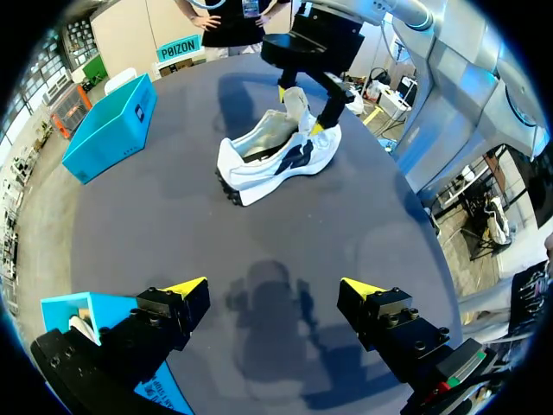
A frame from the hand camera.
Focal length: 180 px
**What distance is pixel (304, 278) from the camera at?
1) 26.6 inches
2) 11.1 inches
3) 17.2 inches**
2) 11.1 inches

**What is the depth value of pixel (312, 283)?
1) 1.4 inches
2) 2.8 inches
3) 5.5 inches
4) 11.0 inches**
4) 11.0 inches

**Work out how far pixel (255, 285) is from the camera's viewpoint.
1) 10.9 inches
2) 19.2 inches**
1) 10.9 inches

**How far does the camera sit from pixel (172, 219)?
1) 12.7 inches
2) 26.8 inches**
1) 12.7 inches

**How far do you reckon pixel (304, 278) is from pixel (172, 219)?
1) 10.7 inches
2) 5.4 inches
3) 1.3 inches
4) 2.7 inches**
1) 10.7 inches

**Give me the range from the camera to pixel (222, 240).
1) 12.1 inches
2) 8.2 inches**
1) 12.1 inches

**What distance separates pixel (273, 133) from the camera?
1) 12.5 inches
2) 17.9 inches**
1) 12.5 inches

